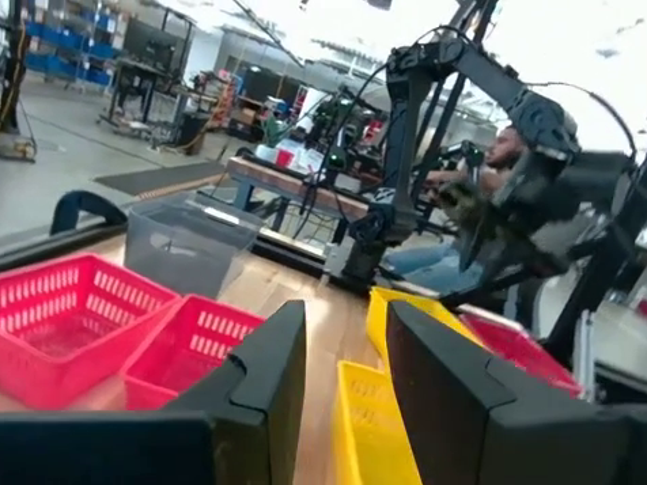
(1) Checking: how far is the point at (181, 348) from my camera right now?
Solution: about 42.9cm
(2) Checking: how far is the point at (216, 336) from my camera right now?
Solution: about 43.9cm
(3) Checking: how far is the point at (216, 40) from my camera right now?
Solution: about 456.3cm
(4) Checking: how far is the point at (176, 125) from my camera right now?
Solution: about 483.1cm
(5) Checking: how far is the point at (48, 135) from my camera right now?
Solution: about 438.6cm
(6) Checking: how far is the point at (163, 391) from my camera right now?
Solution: about 29.2cm
